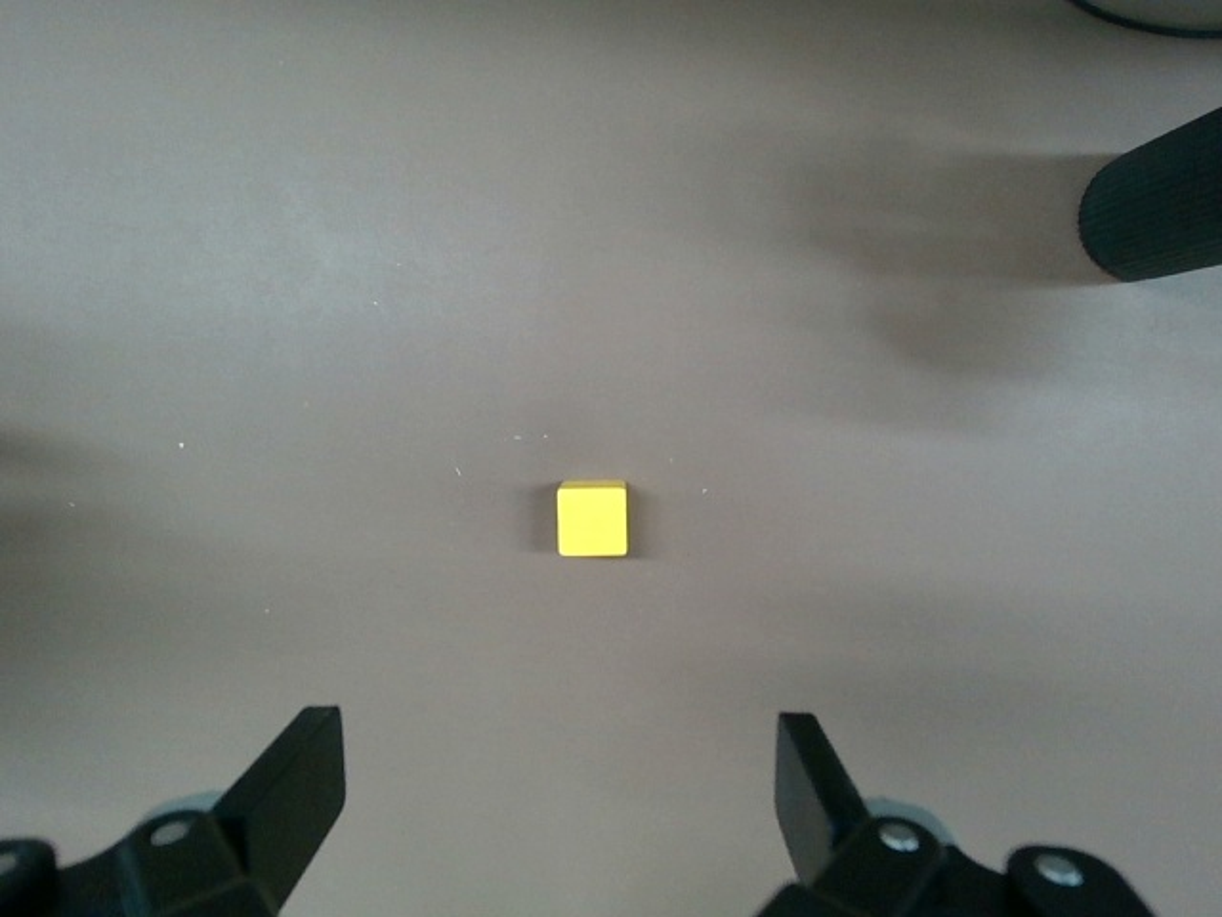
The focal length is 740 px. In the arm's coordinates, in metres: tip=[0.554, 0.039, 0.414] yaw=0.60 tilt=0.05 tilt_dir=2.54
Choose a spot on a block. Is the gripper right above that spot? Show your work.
Block: pixel (594, 518)
Going straight down, the gripper lands at: (605, 509)
Offset right in the picture ≈ -0.007 m
Offset up in the picture ≈ -0.007 m
Picture right, in the arm's axes = (cos(yaw), sin(yaw)) = (cos(0.60), sin(0.60)) = (0.825, 0.565)
Picture up, in the arm's axes = (-sin(yaw), cos(yaw)) = (-0.565, 0.825)
Move = offset right × picture right + offset up × picture up = -0.007 × (0.825, 0.565) + (-0.007) × (-0.565, 0.825) = (-0.002, -0.010) m
Goal = tip + move = (0.554, 0.039) + (-0.002, -0.010) = (0.552, 0.029) m
Length of the move = √((-0.002)² + (-0.010)²) = 0.010 m
Lined up (within 0.02 m)? 0.010 < 0.02, so yes
